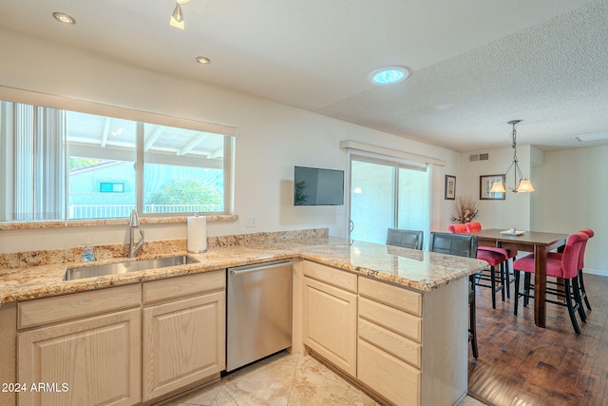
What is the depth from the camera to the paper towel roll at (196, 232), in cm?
220.1
